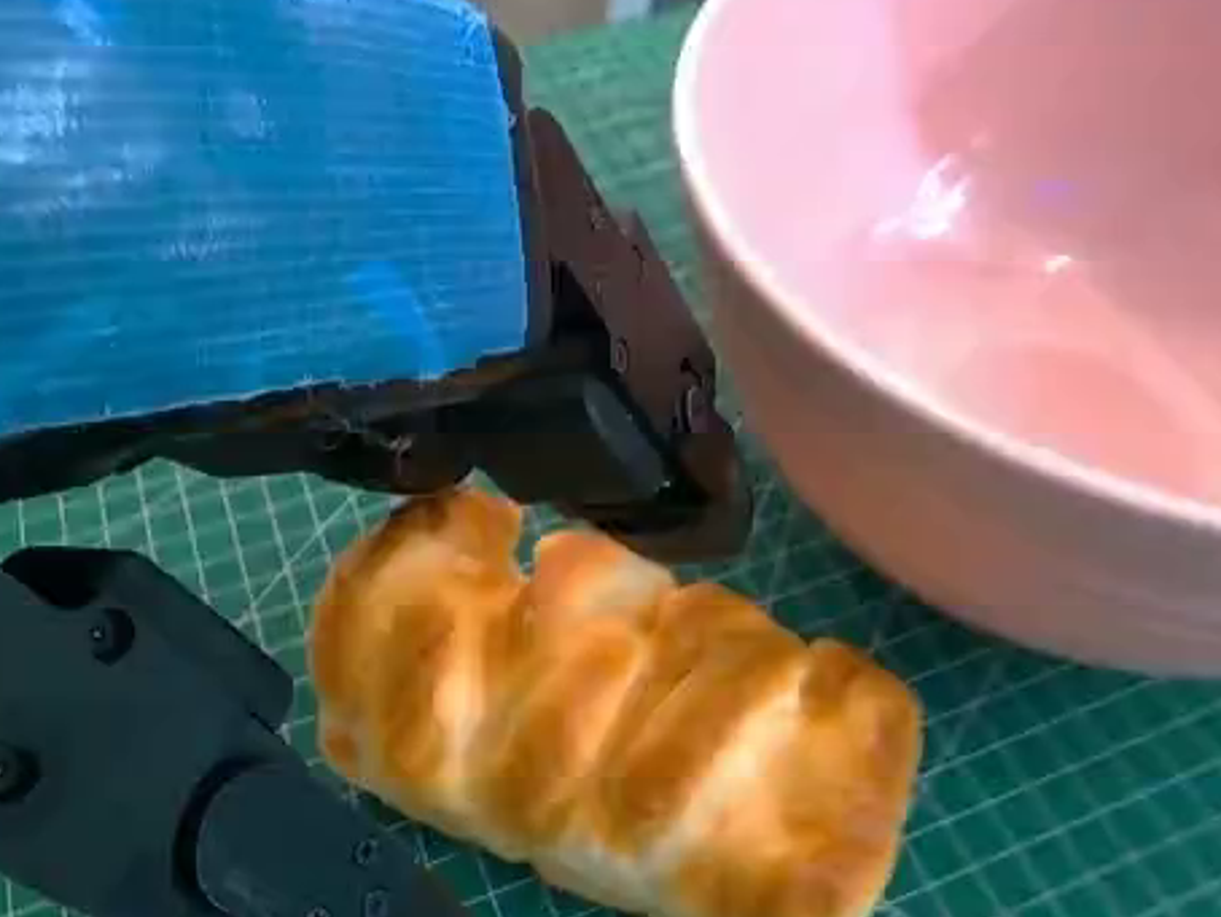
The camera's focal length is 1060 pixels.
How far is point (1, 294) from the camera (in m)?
0.058
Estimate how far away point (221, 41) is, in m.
0.065
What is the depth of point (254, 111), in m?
0.067
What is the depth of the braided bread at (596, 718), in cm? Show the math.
Real span ≈ 10.9 cm
Edge pixels: (318, 597), (900, 850)
Span in pixels = √((900 − 318)² + (850 − 597)²) = 635 px
Distance from the camera = focal length × real span / span in pixels = 1060 × 10.9 / 635 = 18.2 cm
